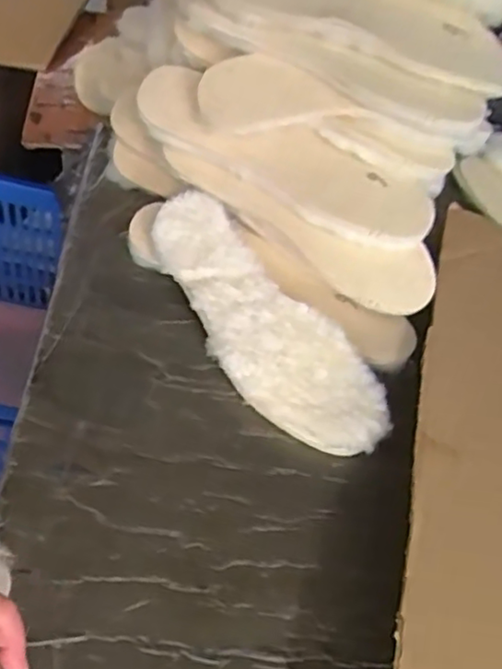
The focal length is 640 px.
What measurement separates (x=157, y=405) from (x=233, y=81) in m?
0.292

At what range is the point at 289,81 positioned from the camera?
57.0cm

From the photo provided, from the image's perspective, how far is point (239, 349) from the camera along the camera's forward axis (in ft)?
1.699

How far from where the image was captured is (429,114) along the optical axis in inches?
22.09

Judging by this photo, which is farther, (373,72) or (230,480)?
(373,72)

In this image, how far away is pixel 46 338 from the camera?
51.9 centimetres

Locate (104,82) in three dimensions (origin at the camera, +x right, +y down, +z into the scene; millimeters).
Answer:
(-154, -263, 685)

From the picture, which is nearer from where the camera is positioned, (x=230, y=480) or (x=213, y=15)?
(x=230, y=480)

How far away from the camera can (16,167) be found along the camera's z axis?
3.282 ft

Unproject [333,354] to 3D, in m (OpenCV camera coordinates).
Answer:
(0.067, 0.017, 0.524)

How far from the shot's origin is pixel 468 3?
1.887 ft

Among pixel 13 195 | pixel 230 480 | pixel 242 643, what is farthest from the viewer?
pixel 13 195

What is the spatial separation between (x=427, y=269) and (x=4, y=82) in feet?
2.141

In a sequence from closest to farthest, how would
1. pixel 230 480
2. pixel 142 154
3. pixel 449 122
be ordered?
pixel 230 480
pixel 449 122
pixel 142 154

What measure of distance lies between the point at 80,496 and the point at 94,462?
2.8 cm

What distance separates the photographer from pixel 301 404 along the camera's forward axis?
501 millimetres

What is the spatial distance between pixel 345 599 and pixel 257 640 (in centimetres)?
6.8

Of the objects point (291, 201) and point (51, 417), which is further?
point (291, 201)

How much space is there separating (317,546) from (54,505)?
7.32 inches

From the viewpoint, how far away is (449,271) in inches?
24.88

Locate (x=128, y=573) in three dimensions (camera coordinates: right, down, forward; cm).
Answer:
(-8.0, 15.7, 40.5)

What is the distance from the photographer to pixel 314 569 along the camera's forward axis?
0.435m

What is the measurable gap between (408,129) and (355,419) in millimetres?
253
